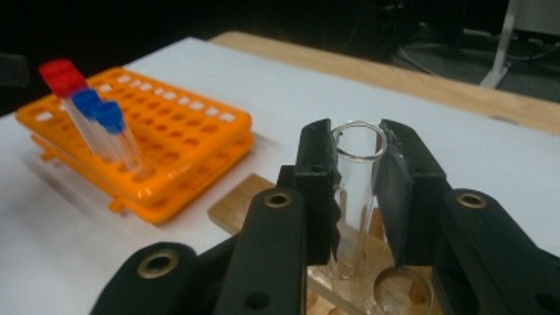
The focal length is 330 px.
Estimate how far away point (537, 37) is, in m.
1.847
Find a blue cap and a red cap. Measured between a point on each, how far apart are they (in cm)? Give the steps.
Blue cap: at (107, 112), depth ≈ 21.4 cm
Red cap: at (65, 80), depth ≈ 22.8 cm
Offset in the image plane ≈ 4.5 cm
Depth offset = 22.8 − 21.4 = 1.4 cm
Straight-line distance = √(offset in the image plane² + depth offset²) = √(4.5² + 1.4²) = 4.7 cm
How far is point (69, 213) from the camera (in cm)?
29.7
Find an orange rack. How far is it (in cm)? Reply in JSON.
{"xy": [190, 130], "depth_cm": 30.4}
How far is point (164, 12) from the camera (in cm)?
127.4
